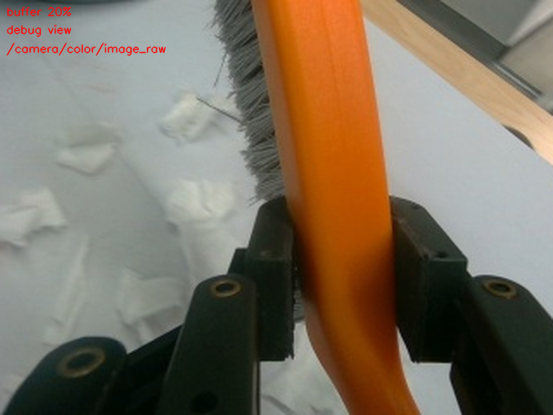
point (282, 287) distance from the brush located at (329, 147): 3 cm.
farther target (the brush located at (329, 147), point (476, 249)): Point (476, 249).
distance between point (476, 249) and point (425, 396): 11 cm.
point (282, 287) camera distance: 8 cm.
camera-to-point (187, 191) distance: 26 cm.
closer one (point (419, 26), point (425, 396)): Point (425, 396).
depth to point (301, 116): 8 cm.
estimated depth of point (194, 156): 28 cm.
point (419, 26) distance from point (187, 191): 36 cm.
